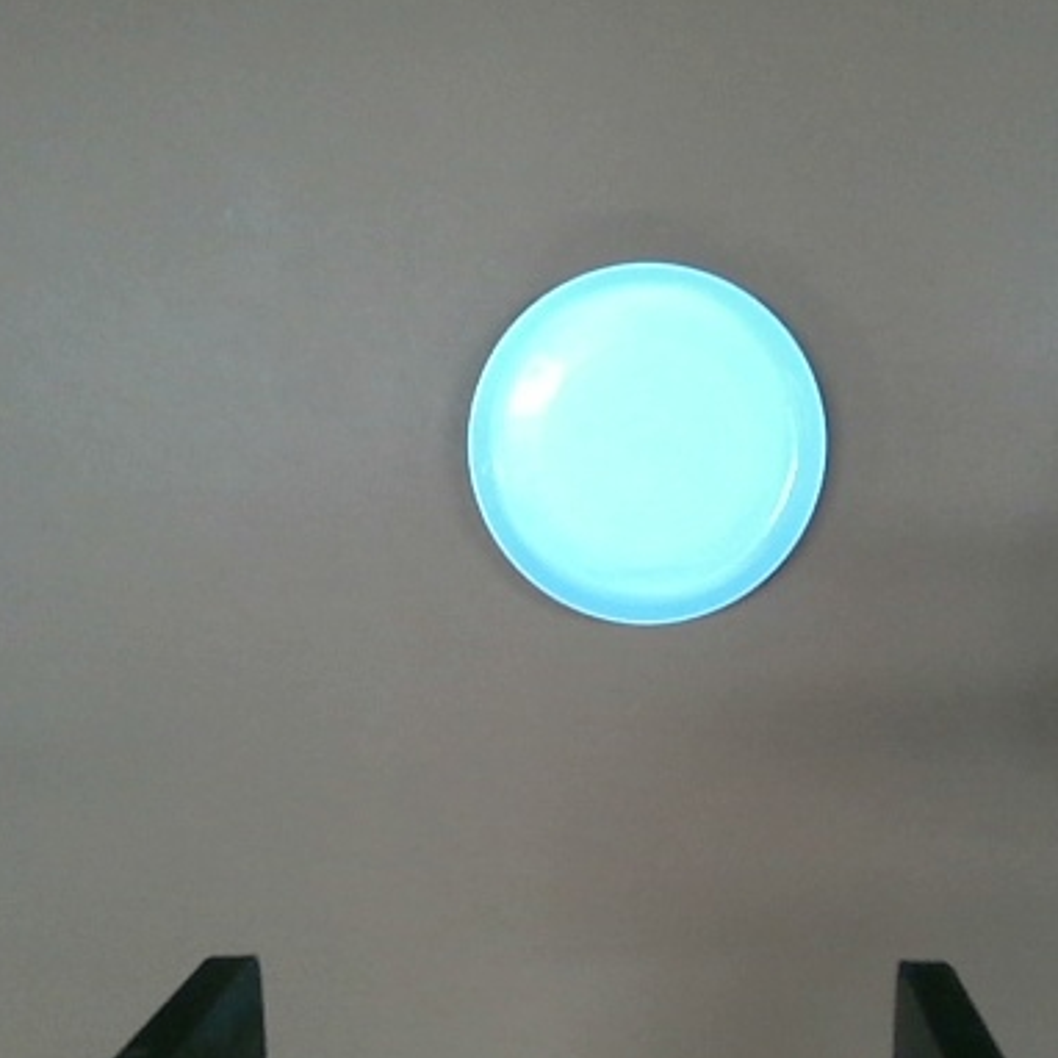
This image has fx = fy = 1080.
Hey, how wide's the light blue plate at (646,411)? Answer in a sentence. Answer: It measures about 18.5 centimeters.
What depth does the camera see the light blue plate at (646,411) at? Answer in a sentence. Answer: The depth is 56.8 centimeters.
